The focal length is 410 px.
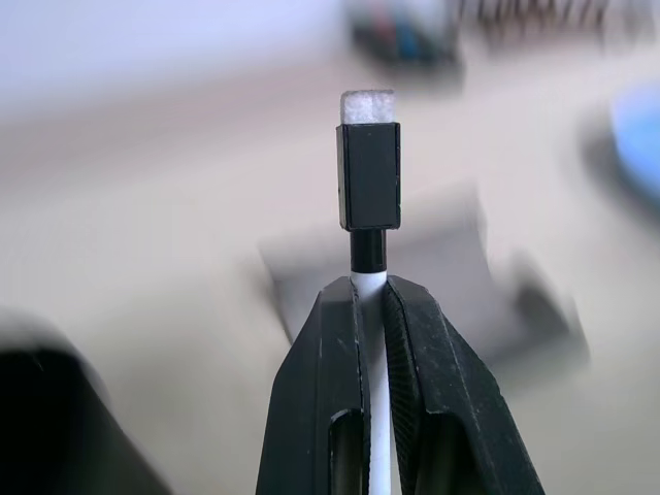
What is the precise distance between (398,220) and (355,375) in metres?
0.04

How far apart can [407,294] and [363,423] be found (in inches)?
1.34

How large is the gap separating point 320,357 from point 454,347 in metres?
0.02

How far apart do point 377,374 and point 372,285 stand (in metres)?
0.02

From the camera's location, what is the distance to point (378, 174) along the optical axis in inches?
3.67

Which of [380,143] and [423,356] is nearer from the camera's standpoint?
[423,356]

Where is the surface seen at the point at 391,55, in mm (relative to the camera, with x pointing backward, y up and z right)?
(-488, 236, 72)

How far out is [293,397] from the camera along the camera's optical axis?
0.203 feet

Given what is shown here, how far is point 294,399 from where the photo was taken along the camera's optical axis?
6.1 centimetres

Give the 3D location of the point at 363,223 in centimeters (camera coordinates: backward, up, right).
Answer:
(-9.4, 0.6, 0.7)

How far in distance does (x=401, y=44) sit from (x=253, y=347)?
1.315ft

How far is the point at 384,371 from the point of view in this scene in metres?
0.10

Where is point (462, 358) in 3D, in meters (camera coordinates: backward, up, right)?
(-0.067, -0.018, 0.022)

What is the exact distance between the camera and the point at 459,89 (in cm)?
46.0

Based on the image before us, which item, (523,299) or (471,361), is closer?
(471,361)

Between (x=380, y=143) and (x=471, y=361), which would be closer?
(x=471, y=361)

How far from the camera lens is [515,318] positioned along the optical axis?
25.1cm

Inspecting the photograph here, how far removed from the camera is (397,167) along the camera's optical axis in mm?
94

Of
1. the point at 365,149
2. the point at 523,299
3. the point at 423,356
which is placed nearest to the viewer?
the point at 423,356

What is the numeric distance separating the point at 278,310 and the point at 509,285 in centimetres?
15.4

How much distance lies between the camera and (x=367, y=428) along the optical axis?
0.06 meters

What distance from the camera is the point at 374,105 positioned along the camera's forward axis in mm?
93

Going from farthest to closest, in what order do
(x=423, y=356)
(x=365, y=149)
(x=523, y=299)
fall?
(x=523, y=299) > (x=365, y=149) > (x=423, y=356)
